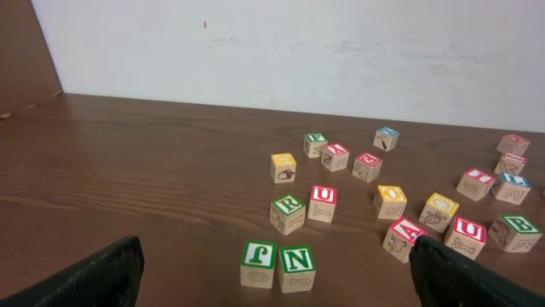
Q: right of the claw: the block at (515, 234)?
A: Yes.
Q: to reach the red-faced cube at (466, 234) do the jaws go right?
A: Yes.
Q: Tell me whether the jaws would still fall short of the block at (515, 234) once pushed 8.7 inches along their axis.
A: No.
Q: How far does the arm still need to advance before the fingertips are even with the red-faced cube at (466, 234), in inches? Tell me briefly.
A: Roughly 6.0 inches.
